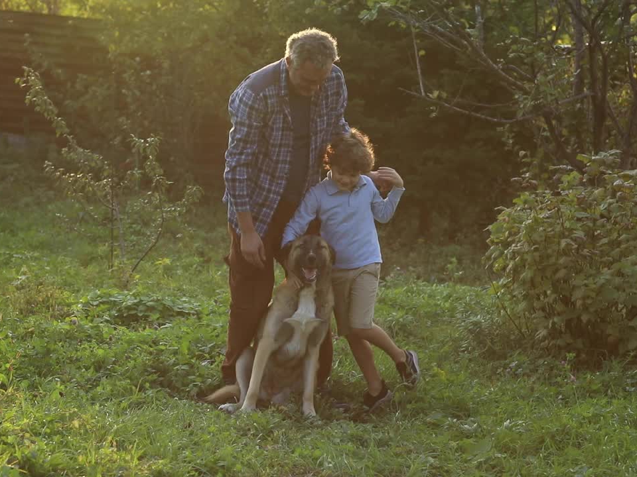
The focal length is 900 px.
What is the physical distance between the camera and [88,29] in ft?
49.8

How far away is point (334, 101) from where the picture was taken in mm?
5189

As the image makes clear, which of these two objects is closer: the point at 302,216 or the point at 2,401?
the point at 2,401

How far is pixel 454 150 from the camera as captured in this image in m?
13.2

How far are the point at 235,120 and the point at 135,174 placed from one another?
4218mm

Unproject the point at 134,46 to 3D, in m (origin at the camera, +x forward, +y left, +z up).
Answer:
(13.57, 2.81, 2.94)

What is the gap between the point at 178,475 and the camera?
3.82m

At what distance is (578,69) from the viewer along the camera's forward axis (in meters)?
8.27

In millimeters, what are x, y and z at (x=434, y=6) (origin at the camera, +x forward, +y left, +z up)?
(8541, -1093, 2199)

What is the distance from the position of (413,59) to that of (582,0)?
188 inches

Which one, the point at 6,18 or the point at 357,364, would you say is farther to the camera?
the point at 6,18

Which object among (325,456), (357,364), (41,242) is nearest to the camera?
(325,456)

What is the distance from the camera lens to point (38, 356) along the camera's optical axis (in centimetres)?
534

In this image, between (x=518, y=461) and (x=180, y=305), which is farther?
(x=180, y=305)

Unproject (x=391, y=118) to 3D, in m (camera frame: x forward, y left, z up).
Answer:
(13.35, -1.08, 1.78)

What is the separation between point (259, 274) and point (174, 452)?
146 cm

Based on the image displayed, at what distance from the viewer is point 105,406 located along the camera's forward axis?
4735mm

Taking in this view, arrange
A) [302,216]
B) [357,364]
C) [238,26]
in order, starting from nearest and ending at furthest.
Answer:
[302,216] → [357,364] → [238,26]

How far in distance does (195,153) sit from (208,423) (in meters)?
9.78

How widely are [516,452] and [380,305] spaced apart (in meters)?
3.44

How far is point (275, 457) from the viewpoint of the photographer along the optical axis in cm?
426

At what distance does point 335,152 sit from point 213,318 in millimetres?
2157

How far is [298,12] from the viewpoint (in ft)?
40.1
